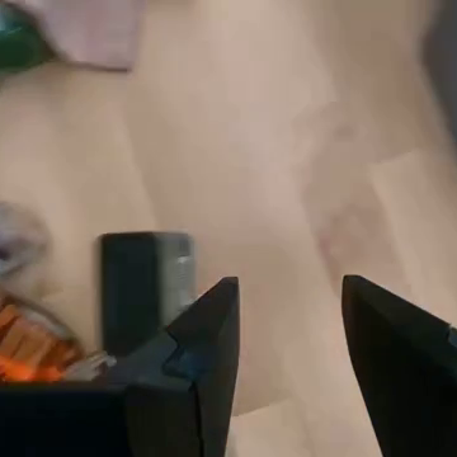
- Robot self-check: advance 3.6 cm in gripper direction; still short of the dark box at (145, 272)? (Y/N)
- Y
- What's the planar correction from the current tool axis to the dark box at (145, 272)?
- Left: 2.3 in; down: 1.2 in
